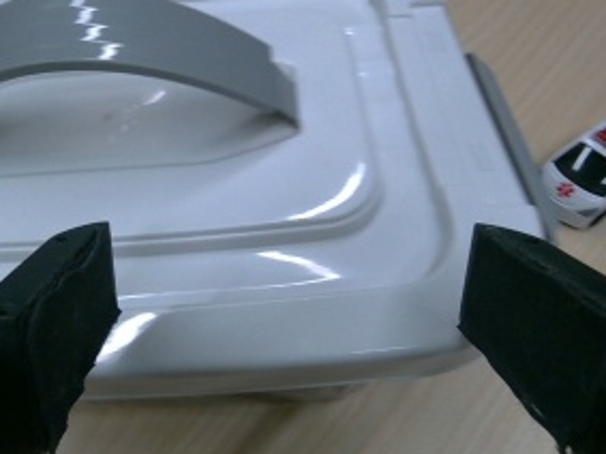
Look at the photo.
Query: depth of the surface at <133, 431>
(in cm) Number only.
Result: 21.6
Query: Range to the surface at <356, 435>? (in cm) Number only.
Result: 22.1
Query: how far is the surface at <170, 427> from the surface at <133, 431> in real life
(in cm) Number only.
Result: 1.8
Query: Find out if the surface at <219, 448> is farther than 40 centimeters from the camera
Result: no
